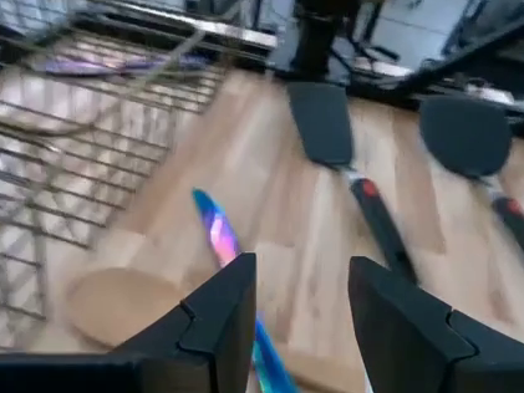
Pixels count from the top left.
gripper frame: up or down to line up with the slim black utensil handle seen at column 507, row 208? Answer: Down
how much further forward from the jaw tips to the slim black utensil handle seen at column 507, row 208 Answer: 31.4 cm
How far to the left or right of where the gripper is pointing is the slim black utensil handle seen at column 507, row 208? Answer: Right: 24.8 cm
